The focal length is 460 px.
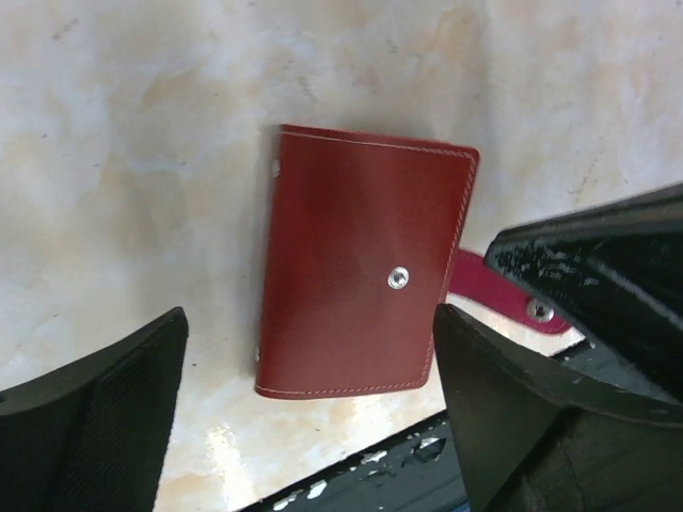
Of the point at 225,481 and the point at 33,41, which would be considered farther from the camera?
the point at 225,481

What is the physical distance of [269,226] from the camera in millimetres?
178

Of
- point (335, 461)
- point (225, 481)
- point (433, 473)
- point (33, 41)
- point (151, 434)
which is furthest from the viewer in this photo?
point (433, 473)

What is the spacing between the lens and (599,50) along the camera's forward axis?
227mm

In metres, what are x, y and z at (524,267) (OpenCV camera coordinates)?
(0.065, 0.004, 0.168)

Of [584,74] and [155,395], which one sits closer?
[155,395]

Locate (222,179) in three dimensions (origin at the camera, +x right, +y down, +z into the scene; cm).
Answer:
(-4.3, -2.8, 16.5)

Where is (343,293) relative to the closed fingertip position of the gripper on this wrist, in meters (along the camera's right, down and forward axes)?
(0.009, -0.005, 0.027)

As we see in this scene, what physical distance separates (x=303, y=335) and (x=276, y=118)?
0.082 m

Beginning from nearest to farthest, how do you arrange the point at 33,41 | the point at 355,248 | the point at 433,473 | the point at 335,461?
1. the point at 33,41
2. the point at 355,248
3. the point at 335,461
4. the point at 433,473

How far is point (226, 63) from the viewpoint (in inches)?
6.14

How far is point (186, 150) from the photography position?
157 mm

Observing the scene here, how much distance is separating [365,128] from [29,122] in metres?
0.117

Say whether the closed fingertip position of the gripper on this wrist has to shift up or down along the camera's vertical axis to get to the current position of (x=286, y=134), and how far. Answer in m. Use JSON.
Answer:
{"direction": "up", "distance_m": 0.061}

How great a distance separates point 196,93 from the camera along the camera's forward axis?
0.506ft

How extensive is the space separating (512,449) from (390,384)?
0.102 metres

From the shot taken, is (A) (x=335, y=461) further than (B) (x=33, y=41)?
Yes

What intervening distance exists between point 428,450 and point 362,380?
0.277 feet

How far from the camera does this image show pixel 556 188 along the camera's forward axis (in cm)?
23.8

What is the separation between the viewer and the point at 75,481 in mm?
72

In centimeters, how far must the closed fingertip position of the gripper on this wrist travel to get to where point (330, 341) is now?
3.5

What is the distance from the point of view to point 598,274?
0.499 ft

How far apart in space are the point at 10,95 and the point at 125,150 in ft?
0.116

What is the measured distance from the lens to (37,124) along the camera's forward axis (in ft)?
0.447

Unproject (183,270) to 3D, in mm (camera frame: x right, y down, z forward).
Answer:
(-59, 5, 167)

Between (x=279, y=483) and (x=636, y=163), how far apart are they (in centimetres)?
25.0

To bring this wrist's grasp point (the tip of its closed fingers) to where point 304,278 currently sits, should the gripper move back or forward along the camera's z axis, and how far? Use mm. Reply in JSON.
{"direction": "forward", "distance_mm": 22}
